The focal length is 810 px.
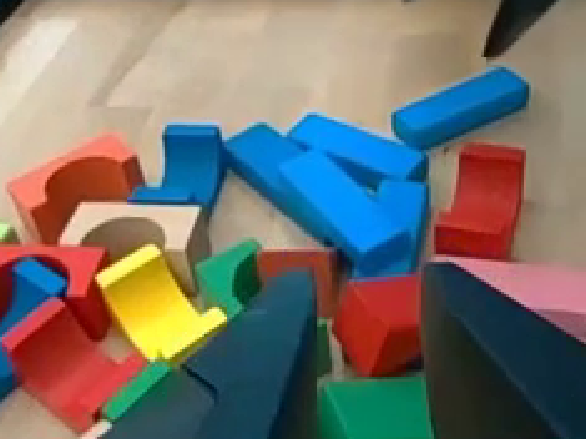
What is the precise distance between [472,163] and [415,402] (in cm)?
12.9

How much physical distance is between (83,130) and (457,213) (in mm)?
239

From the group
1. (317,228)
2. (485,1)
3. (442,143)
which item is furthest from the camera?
(485,1)

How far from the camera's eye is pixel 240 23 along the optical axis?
1.851 ft

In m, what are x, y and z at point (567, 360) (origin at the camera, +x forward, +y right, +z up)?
(0.077, 0.026, -0.013)

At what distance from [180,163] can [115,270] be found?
0.294 ft

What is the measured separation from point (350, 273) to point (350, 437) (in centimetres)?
9.4

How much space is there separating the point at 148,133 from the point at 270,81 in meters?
0.084

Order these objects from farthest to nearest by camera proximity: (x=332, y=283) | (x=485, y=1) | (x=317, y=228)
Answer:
1. (x=485, y=1)
2. (x=317, y=228)
3. (x=332, y=283)

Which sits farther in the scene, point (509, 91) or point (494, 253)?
point (509, 91)

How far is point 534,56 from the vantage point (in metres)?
0.491

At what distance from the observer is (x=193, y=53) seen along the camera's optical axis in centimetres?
53.8

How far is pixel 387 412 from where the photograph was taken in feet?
0.973

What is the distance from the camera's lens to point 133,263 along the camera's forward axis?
35.0 cm

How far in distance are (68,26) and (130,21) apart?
0.155 ft

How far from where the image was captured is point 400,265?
0.351 metres

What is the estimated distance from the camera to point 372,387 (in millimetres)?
303

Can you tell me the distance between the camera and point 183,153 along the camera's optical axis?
0.419 meters

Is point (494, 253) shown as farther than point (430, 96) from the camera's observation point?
No

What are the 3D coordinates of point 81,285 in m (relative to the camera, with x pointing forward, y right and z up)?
(0.345, -0.090, -0.028)

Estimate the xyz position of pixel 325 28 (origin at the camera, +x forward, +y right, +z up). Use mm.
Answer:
(545, 22, 130)

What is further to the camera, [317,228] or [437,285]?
[317,228]

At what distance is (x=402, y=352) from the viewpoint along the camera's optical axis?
308mm
